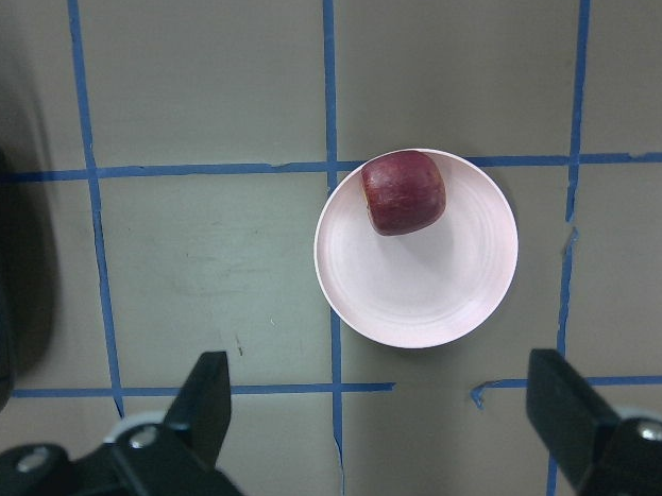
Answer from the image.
Prompt: Does the camera see the spot at pixel x=566, y=441 from a shorter distance than the spot at pixel x=148, y=366? Yes or no?
Response: Yes.

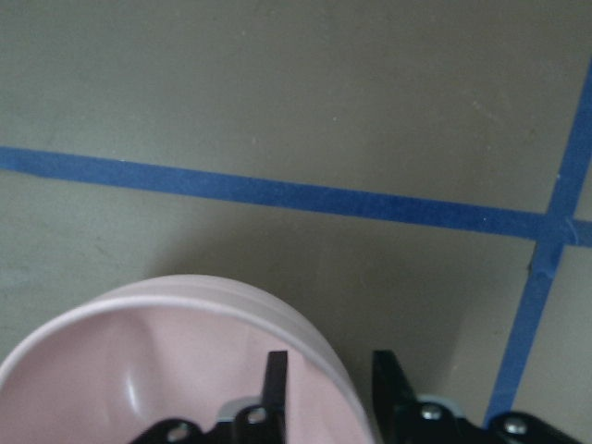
Prompt: Does the camera see the spot at pixel x=69, y=323 from a shorter distance than the spot at pixel x=325, y=281? Yes or no?
Response: Yes.

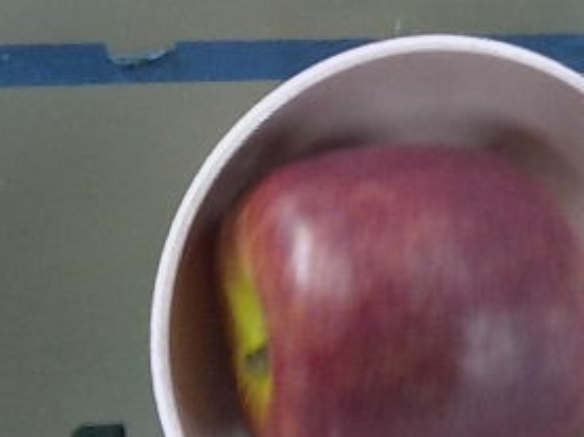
Prompt: Does the camera see the spot at pixel x=524, y=241 from a shorter distance than the spot at pixel x=476, y=15? Yes or no?
Response: Yes.

